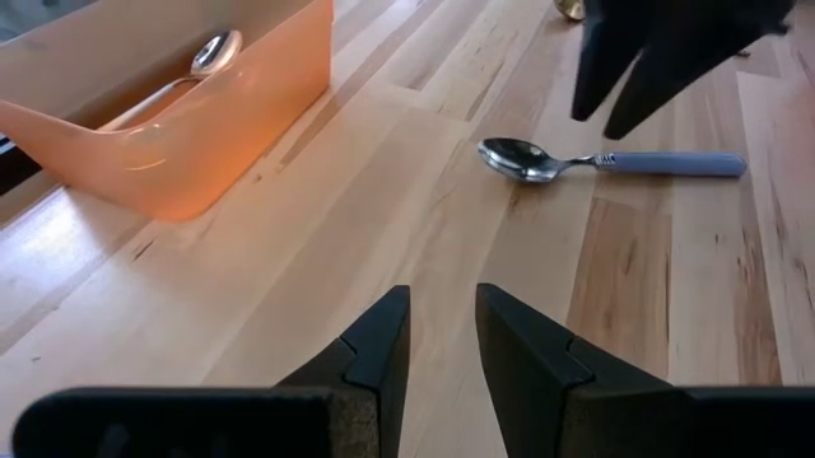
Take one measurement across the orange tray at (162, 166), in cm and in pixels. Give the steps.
Physical size ≈ 17.7 cm
Opposite edges: (53, 172), (327, 84)
Apparent size = √((327 - 53)² + (172 - 84)²) = 288 px
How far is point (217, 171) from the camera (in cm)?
23.1
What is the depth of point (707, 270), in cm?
20.7
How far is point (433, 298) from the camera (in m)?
0.20
